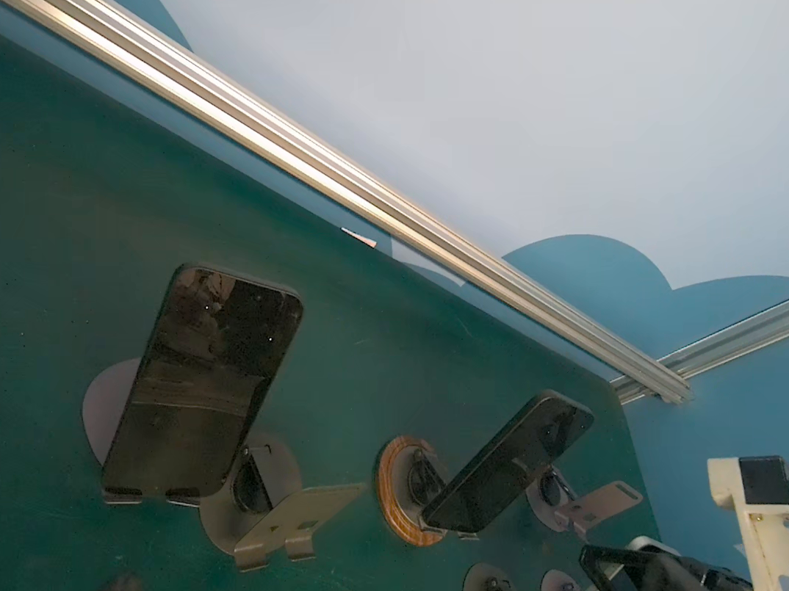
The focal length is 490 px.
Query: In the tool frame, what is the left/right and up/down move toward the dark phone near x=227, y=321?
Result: Left: 8.3 centimetres and down: 3.6 centimetres
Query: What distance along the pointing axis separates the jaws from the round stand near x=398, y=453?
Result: 28.6 centimetres
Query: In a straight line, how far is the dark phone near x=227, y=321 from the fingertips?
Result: 18.8 centimetres
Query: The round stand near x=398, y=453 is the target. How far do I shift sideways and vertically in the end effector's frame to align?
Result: Right: 1.1 centimetres and down: 23.2 centimetres
